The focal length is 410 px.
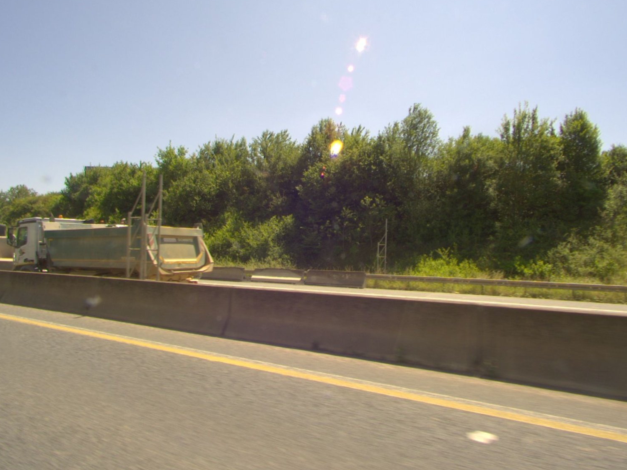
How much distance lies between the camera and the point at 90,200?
56587mm

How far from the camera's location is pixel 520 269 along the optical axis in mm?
23957

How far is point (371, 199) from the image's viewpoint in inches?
1389

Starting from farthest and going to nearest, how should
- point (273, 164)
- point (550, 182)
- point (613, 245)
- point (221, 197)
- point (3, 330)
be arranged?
point (221, 197), point (273, 164), point (550, 182), point (613, 245), point (3, 330)

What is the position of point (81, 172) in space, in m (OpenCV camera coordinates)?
(-36.54, -9.40, 63.64)

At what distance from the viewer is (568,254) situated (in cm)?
2463

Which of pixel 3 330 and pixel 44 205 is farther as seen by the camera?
pixel 44 205

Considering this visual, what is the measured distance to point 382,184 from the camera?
3369 centimetres

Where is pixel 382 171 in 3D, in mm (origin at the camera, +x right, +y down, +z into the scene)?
(5579, -5005, 33762)

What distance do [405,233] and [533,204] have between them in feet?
28.9

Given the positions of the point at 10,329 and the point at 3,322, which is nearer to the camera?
the point at 10,329

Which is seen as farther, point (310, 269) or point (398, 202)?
point (398, 202)

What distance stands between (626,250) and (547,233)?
4405mm

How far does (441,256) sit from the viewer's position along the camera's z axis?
27.8 m

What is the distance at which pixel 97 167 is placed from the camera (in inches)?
2437

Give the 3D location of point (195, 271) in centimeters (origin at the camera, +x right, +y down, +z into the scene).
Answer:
(-384, 112, 1317)

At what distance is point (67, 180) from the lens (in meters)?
65.0

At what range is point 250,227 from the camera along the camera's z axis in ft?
124

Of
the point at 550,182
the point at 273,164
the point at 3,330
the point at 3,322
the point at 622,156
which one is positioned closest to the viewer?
the point at 3,330

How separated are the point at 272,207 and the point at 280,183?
3.37 meters

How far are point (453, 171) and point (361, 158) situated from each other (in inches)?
283

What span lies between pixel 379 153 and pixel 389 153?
84 centimetres

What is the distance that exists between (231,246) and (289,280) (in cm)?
1176
